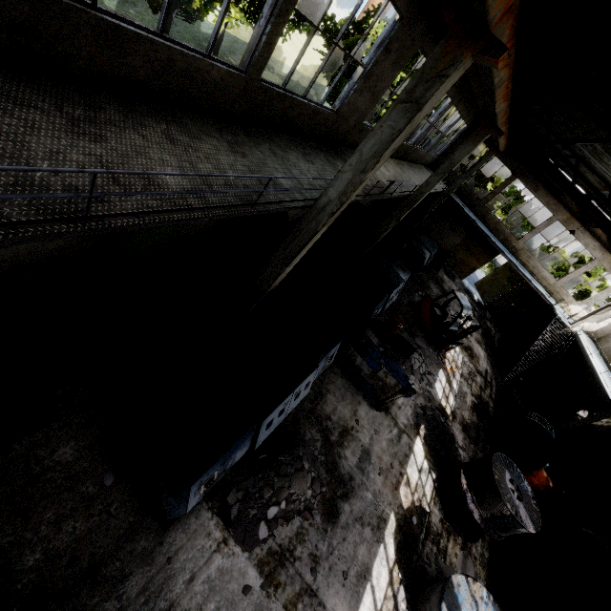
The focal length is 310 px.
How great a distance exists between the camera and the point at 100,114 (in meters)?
4.19

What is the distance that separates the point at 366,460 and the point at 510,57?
9.95 meters

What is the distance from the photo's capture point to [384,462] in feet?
30.1

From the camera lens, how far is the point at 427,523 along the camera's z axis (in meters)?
8.80

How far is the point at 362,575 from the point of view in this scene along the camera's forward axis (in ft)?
22.5

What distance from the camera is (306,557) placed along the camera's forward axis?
6.38m

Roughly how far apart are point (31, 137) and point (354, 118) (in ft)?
30.8

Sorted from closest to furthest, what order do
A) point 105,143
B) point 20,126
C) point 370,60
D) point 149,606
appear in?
point 20,126
point 105,143
point 149,606
point 370,60

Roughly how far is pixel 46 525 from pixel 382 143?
8121 mm

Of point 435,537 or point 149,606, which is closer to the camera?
point 149,606

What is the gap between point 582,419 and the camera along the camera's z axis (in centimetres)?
1341

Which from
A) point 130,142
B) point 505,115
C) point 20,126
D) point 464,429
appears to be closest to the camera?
point 20,126

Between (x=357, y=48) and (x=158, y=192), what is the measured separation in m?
7.26

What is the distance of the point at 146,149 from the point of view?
4340mm

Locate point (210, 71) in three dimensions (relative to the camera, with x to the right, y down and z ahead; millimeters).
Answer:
(-1675, -4133, 5387)

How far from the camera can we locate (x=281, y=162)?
22.9 ft

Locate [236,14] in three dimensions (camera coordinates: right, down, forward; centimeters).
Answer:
(-316, -1328, 1396)

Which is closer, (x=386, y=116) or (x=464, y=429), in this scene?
(x=386, y=116)

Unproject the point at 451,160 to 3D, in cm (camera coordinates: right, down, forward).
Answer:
(600, -596, 1259)

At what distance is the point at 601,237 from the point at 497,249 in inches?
253

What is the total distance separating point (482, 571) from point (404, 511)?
3.24m

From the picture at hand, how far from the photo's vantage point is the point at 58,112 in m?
3.74

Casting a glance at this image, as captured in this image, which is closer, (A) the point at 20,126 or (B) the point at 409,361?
(A) the point at 20,126
